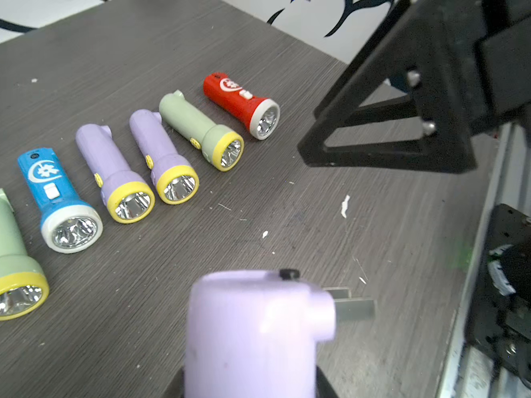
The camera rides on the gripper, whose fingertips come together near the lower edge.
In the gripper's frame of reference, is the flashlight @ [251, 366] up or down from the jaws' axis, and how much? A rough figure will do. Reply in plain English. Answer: The vertical component of the flashlight @ [251, 366]'s offset from the gripper axis, in the wrist image, is 32 millimetres up.
